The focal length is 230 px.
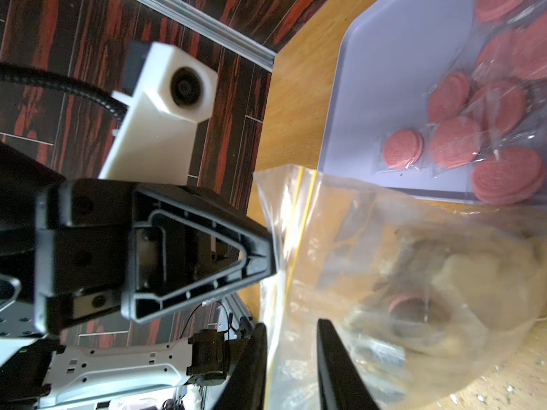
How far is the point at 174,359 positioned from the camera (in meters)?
0.42

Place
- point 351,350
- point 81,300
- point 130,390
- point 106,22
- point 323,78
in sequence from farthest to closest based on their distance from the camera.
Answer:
point 106,22
point 323,78
point 130,390
point 351,350
point 81,300

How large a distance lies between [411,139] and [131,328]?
0.87 metres

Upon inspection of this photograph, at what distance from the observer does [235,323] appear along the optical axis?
2.151 ft

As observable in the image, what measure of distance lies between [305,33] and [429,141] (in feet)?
1.57

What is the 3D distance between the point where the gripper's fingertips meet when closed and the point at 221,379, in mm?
36

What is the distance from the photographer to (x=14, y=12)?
1.850 ft

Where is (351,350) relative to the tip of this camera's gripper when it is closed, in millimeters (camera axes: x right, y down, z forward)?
(42, 33, 43)

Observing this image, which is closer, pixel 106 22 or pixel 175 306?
pixel 175 306

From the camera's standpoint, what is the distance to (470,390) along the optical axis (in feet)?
0.59

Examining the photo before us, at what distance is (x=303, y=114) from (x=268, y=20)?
34.2 cm

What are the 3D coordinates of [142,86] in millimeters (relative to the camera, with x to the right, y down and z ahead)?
(-66, -56, 120)

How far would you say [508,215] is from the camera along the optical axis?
168mm

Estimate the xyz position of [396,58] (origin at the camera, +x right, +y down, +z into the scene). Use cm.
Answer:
(16.5, -18.3, 29.6)

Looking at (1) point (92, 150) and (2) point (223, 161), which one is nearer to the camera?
(1) point (92, 150)

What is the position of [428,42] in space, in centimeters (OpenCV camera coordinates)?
(18.3, -17.8, 25.7)

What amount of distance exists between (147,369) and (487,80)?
0.57m

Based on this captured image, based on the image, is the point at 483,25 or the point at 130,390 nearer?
the point at 483,25

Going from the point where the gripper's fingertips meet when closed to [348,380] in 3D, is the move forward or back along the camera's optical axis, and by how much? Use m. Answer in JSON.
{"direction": "back", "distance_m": 0.032}

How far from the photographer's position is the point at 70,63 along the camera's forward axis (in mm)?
610

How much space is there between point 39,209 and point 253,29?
779mm

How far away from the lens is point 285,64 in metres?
0.66

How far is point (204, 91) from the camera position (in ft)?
0.43

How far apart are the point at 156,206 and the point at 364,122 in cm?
31.0

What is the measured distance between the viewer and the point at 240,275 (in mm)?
111

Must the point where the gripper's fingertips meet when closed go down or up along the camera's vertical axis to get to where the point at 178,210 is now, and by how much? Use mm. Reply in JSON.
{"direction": "up", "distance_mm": 47}

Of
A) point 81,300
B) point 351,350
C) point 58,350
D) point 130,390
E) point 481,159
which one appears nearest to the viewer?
point 81,300
